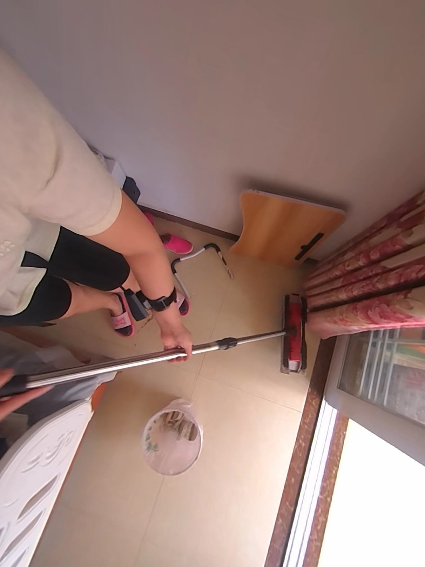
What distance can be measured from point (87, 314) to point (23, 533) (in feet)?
2.916

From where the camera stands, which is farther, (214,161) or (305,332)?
(305,332)

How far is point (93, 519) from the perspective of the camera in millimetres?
1232

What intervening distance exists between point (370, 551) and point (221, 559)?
0.969m

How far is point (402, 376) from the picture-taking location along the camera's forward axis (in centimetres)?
100.9

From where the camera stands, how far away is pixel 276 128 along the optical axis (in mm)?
791

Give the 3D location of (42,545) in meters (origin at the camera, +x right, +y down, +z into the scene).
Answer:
(-0.812, 1.250, 1.112)

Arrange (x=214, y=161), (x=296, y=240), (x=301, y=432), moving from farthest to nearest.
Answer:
(x=301, y=432)
(x=296, y=240)
(x=214, y=161)

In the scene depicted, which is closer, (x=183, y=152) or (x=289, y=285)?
(x=183, y=152)

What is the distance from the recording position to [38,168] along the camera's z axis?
19.6 cm

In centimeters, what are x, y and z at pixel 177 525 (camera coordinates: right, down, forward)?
(-18.6, 128.9, 124.3)

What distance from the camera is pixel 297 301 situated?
127.0 centimetres

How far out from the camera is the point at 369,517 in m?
1.501

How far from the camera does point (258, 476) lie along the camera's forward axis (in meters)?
1.211

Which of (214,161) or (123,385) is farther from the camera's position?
(123,385)

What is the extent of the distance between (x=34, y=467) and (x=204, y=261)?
1.088 meters

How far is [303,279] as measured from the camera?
51.39 inches

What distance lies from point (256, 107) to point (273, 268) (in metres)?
0.807

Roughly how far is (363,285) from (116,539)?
1674 millimetres

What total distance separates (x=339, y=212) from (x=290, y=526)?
56.98 inches

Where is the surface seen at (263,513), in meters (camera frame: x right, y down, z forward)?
(0.257, 1.154, 1.173)

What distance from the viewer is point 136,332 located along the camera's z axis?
53.44 inches

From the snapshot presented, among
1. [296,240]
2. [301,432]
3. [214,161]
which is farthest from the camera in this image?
[301,432]
